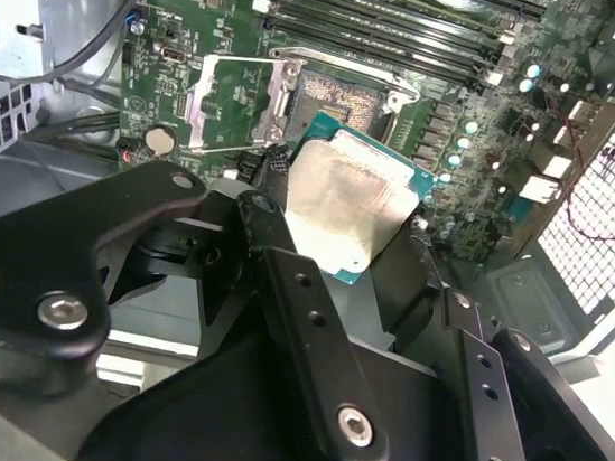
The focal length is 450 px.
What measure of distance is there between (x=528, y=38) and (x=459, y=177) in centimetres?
10.1

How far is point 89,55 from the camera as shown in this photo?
23.8 centimetres

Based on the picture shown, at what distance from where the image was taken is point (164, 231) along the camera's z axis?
100 millimetres

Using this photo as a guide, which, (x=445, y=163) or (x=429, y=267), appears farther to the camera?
(x=445, y=163)

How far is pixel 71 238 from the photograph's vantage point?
0.073 metres

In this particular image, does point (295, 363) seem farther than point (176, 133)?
No

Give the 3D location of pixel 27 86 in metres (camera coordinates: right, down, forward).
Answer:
(-0.191, -0.098, 0.301)

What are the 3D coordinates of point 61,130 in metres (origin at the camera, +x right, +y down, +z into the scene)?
(-0.179, -0.073, 0.322)

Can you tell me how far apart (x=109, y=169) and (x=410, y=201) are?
0.900 ft

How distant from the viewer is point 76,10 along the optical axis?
0.932ft

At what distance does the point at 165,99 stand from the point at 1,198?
12.4 cm

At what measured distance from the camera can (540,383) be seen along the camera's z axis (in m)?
0.099

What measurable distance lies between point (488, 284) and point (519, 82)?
13.9 cm

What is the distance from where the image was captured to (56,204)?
0.256 ft

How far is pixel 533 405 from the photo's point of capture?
9.8 centimetres

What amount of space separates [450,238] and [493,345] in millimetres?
262

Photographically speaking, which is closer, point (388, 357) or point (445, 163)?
point (388, 357)

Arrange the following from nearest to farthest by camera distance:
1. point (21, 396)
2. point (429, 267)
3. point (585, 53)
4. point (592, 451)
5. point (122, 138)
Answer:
point (21, 396) < point (592, 451) < point (429, 267) < point (585, 53) < point (122, 138)

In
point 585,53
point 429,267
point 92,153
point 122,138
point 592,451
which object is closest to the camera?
point 592,451

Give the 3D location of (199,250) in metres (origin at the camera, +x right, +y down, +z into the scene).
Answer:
(-0.025, 0.005, 0.106)

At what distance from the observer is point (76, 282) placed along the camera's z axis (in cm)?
6.6

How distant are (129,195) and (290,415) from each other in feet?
0.178

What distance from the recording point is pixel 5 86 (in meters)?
0.276
